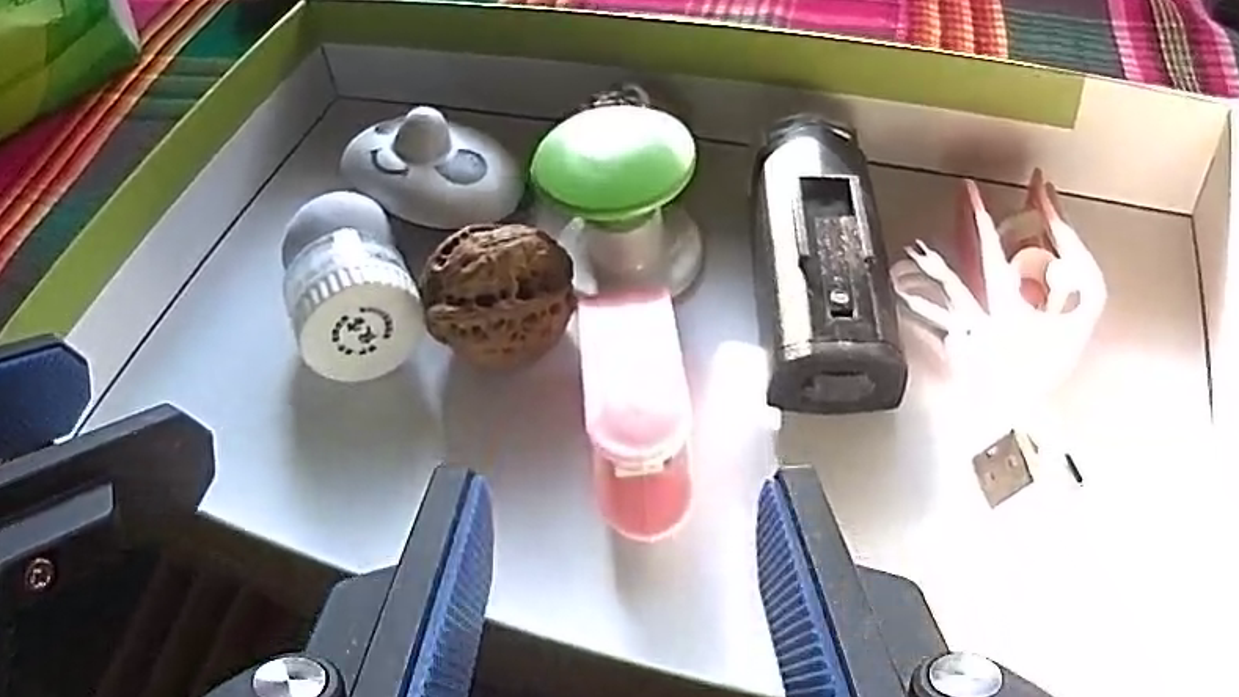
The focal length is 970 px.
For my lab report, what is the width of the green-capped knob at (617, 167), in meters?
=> 0.033 meters
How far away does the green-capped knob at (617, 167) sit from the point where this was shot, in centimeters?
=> 19.4 centimeters
